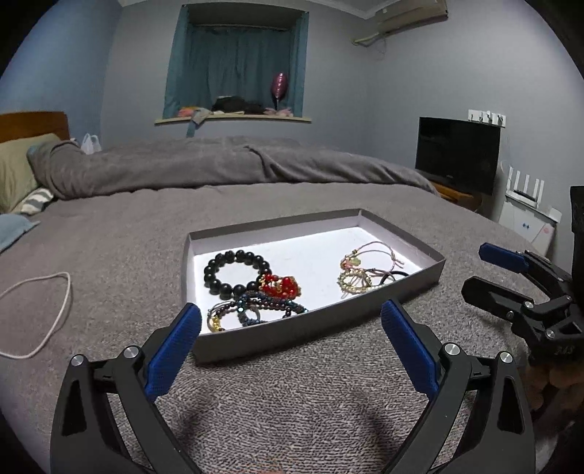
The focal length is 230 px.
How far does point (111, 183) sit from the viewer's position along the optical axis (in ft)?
1.947

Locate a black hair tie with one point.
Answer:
[392, 274]

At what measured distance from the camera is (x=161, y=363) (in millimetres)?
64

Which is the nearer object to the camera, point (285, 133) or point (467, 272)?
point (467, 272)

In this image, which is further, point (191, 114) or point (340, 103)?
point (340, 103)

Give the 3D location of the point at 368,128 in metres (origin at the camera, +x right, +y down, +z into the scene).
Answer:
(0.900, -1.325, 2.299)

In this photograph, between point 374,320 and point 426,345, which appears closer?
point 426,345

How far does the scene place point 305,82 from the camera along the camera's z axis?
1956 millimetres

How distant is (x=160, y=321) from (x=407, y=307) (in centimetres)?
25.0

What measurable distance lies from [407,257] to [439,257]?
5.6cm

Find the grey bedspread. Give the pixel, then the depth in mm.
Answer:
(110, 255), 272 mm

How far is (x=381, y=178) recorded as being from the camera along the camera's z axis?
2.648 ft

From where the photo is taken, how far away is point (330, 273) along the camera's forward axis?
27.0 centimetres

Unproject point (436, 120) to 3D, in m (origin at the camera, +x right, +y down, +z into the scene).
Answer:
(1.054, -0.882, 1.215)

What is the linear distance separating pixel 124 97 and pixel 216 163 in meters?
1.957

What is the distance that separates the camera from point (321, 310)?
0.166 meters

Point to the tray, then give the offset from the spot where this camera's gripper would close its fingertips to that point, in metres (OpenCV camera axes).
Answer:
(321, 325), offset (0.025, 0.035, 0.045)

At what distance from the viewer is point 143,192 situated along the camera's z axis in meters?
0.592

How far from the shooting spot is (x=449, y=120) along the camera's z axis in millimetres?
1112

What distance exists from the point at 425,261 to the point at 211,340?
0.902 ft
